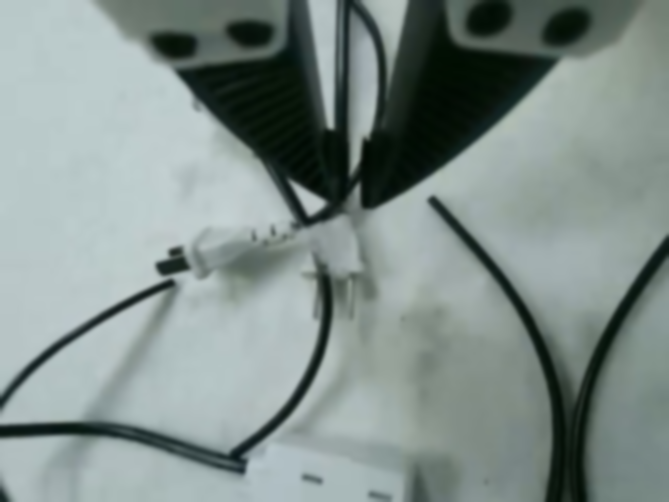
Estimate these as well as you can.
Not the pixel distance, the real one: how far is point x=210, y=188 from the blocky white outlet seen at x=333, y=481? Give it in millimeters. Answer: 119 mm
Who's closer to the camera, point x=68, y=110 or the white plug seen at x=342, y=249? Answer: the white plug seen at x=342, y=249
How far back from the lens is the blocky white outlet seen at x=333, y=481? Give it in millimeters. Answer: 150 mm
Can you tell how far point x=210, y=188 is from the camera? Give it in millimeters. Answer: 195 mm
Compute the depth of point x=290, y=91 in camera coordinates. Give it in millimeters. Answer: 94 mm
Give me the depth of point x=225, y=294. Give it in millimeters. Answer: 188 mm
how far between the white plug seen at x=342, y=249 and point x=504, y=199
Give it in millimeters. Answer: 60 mm
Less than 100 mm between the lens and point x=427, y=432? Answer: no
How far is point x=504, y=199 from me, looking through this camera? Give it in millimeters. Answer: 166 mm
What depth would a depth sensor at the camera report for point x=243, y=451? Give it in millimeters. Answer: 175 mm
